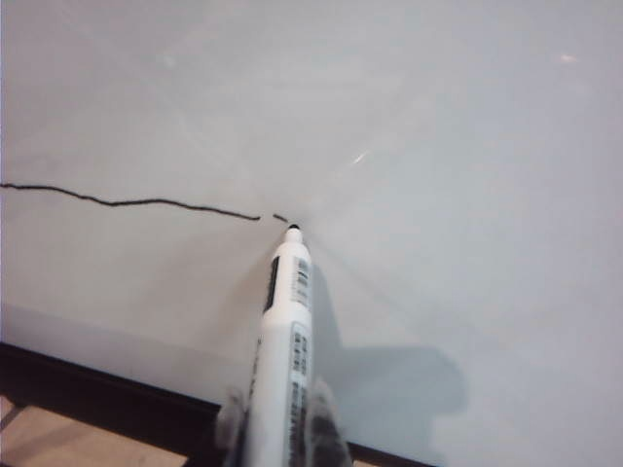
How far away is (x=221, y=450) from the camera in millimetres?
79
